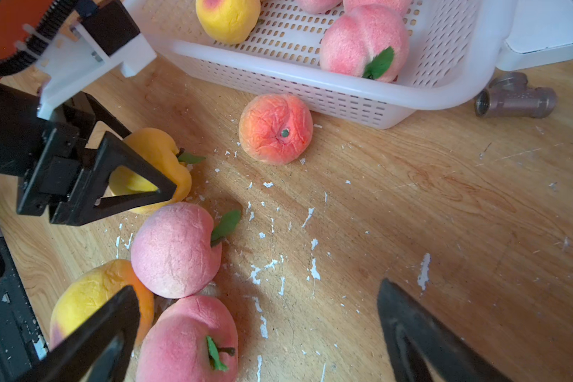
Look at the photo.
> how much sideways and how much vertical for the gripper to target the pipe tee
(Unit: millimeters)
right 227 and up 33
> Follow the gripper's pointing line: does it get within 46 millimeters of the white flakes?
No
> Report the depth value at the white flakes. (Unit: millimeters) Just the number.
227
> Would the pipe tee remain out ahead of the end effector after it moves 330 millimeters forward?
No
